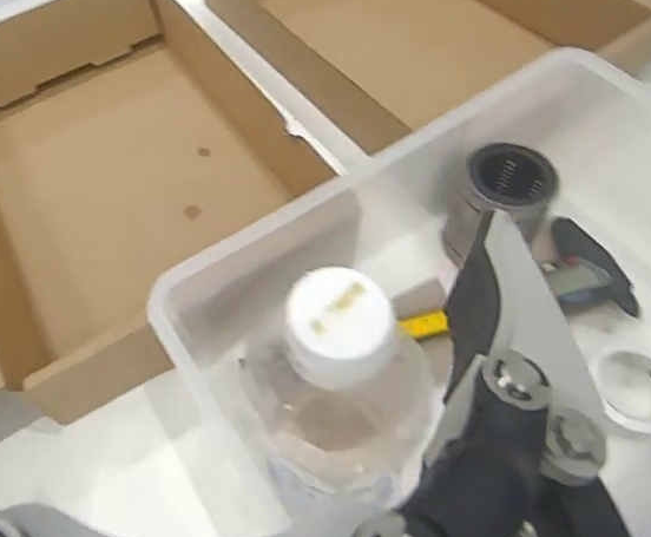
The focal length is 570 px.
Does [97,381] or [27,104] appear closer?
[97,381]

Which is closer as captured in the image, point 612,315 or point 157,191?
point 612,315

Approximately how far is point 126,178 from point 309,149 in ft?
0.50

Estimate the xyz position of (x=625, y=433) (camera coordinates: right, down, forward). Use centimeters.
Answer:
(15.4, 8.4, 34.7)

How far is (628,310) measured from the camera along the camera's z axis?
1.230ft

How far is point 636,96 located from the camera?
0.35 meters

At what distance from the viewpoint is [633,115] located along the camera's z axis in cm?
36.4

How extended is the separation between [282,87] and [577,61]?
21.7 cm

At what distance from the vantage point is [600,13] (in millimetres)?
456

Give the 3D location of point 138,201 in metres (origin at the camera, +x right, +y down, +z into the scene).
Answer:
(-0.137, -0.048, 0.404)

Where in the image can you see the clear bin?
(381, 161)

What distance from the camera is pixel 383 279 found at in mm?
385

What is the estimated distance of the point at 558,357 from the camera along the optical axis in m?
0.10

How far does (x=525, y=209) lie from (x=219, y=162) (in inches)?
8.31

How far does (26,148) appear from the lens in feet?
1.40

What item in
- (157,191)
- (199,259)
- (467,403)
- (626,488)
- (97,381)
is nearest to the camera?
(467,403)

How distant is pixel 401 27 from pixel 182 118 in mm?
218

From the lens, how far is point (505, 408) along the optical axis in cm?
9.1
